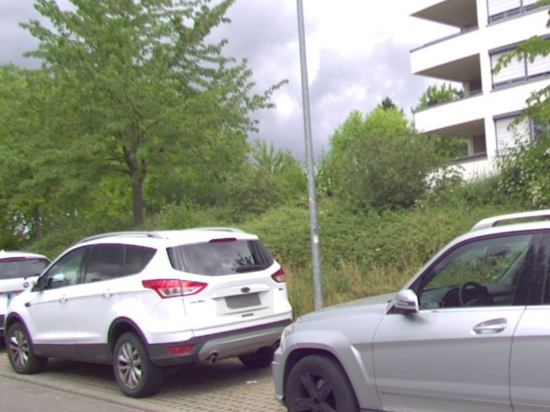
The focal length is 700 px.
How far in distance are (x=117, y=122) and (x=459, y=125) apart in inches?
708

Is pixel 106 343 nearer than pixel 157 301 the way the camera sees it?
No

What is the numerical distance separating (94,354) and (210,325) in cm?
162

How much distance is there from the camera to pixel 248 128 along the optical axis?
19.4m

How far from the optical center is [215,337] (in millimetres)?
7186

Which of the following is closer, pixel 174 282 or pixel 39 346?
pixel 174 282

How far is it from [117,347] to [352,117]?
56916mm

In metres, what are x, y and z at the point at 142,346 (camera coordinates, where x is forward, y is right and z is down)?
(7.37, -1.29, 1.38)

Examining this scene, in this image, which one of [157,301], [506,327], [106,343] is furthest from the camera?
[106,343]

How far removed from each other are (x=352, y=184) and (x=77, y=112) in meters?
7.46

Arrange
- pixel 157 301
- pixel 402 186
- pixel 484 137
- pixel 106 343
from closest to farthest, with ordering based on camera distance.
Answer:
pixel 157 301 → pixel 106 343 → pixel 402 186 → pixel 484 137

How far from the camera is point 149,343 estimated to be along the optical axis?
725 centimetres

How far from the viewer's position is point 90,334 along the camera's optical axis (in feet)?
26.8

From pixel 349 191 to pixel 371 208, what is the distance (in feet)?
2.18

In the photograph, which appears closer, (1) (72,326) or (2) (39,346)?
(1) (72,326)

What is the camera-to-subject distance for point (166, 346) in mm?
7179

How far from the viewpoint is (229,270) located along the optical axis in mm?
7400

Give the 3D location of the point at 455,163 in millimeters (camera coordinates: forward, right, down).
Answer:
(12367, 3233, -769)

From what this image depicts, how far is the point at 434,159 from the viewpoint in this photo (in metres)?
12.7

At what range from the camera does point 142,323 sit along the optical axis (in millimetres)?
7304

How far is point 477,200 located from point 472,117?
19.1m

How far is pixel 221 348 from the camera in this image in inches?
286

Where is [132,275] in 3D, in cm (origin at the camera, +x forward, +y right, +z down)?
(765, -143, 70)
